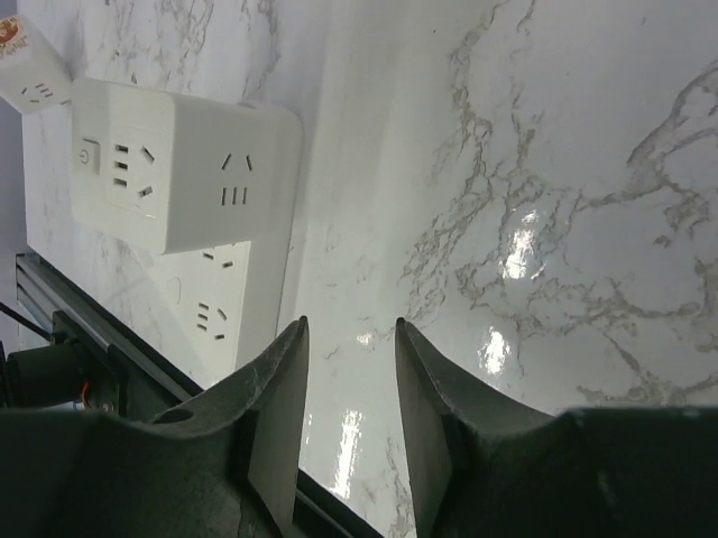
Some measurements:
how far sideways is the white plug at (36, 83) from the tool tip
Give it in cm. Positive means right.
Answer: -29.8
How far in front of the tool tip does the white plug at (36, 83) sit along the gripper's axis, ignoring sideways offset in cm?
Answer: 32.0
